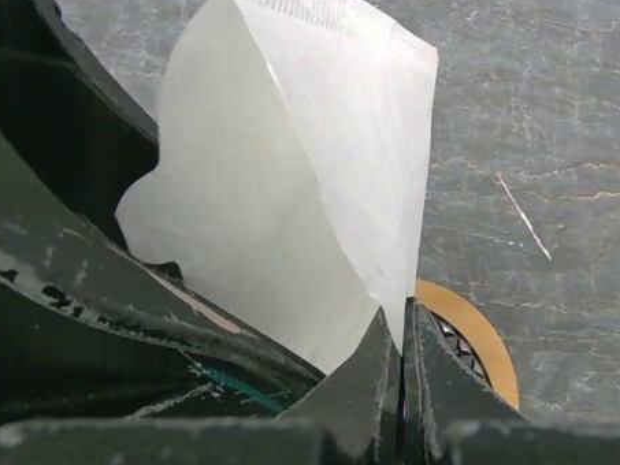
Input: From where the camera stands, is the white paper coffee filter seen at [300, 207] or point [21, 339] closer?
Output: Point [21, 339].
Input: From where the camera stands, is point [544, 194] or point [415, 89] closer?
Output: Point [415, 89].
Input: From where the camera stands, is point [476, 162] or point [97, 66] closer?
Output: Point [97, 66].
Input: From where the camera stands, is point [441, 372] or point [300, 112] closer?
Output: Point [441, 372].
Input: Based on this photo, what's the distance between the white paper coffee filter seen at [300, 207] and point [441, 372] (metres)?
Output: 0.049 m.
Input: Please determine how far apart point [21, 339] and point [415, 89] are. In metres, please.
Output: 0.101 m.
